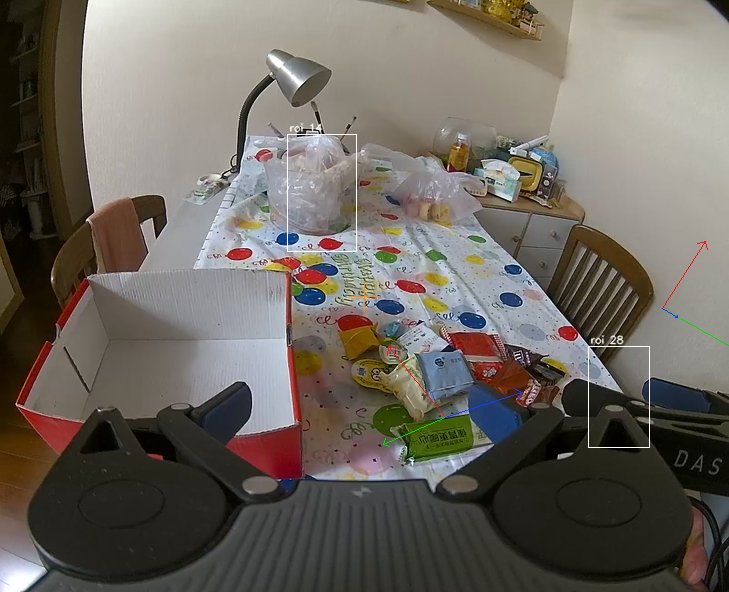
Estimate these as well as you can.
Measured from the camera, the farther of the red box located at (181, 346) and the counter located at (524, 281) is the counter.
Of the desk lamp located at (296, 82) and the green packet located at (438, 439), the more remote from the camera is the desk lamp.
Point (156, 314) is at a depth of thirty-nine centimetres.
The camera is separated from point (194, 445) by seven centimetres.
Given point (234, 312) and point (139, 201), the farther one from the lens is point (139, 201).
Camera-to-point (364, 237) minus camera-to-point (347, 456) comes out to thirty-nine centimetres.
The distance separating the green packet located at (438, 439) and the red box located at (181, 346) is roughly thirty-four centimetres.
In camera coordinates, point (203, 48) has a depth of seventy-six centimetres.
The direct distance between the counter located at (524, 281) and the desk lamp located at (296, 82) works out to seventy centimetres.
